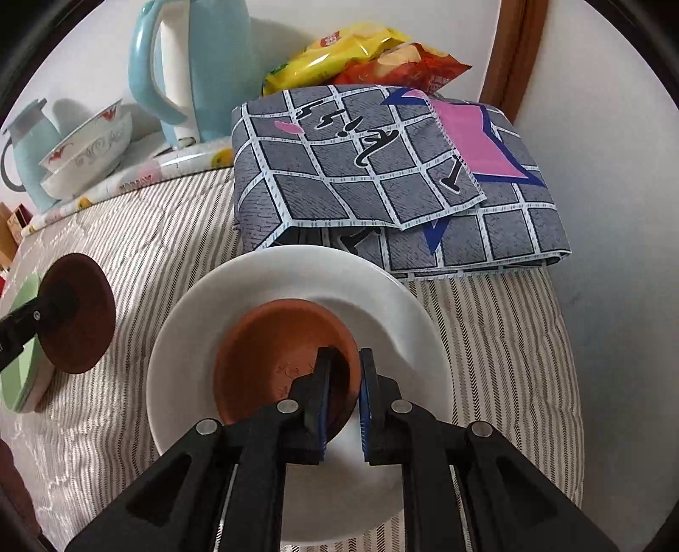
> How far back from the lens is the white bowl at (382, 297)?
10.9 centimetres from the camera.
> Please determine whether the folded cloth at (382, 178) is closer to the camera than pixel (350, 373). (yes/no)
no
> Give me the direct distance from the folded cloth at (382, 178) to the white bowl at (382, 297).
Around 10.6 centimetres, point to point.
> Q: distance between pixel (170, 402) and pixel (370, 248)?
It comes to 14.6 centimetres.
> What's the camera's distance to pixel (251, 477)?
About 4.6 centimetres from the camera.
> Of pixel (380, 140) and pixel (345, 377), which lies nearer to the camera?
Pixel (345, 377), it seems.
